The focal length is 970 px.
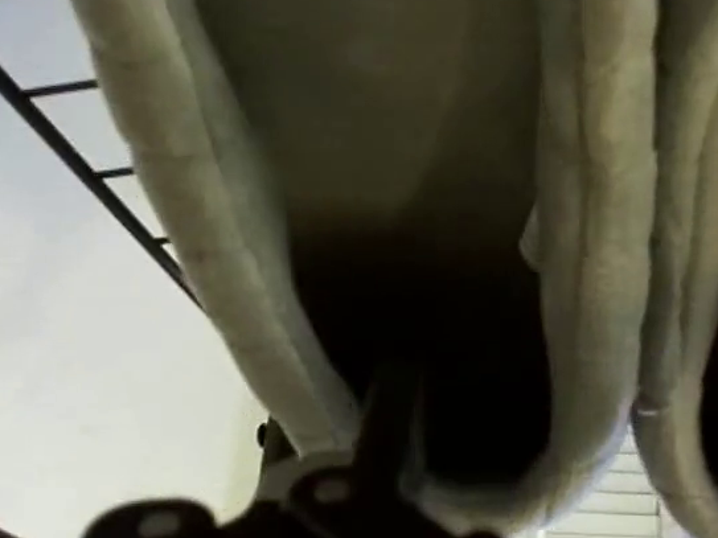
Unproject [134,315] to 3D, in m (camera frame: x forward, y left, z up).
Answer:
(0.844, 0.183, -0.038)

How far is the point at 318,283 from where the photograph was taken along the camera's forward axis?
8.38 inches

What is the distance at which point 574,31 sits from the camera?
13.6 cm

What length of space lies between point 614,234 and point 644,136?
0.018 meters

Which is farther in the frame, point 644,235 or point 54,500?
point 54,500

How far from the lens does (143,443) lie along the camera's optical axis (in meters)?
0.851

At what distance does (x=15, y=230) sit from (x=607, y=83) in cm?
64.9

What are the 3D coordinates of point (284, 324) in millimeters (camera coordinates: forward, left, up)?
(189, 14, -11)

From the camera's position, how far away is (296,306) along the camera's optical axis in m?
0.195

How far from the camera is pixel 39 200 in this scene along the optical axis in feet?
2.464

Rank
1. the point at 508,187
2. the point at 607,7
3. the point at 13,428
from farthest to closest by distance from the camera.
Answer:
1. the point at 13,428
2. the point at 508,187
3. the point at 607,7

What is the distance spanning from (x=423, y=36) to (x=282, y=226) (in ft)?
0.170

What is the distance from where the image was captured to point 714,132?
6.34 inches

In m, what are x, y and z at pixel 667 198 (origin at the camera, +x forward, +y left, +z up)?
(0.169, -0.055, 0.013)

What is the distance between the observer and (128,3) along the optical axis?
5.74 inches

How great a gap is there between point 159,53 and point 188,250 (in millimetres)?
39

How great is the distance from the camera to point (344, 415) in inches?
8.04

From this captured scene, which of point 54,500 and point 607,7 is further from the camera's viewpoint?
point 54,500

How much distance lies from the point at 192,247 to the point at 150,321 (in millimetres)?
701

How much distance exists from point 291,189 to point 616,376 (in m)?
0.072

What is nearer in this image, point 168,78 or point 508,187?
point 168,78

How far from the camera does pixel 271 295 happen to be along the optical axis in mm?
185

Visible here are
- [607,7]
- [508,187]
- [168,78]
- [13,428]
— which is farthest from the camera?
[13,428]
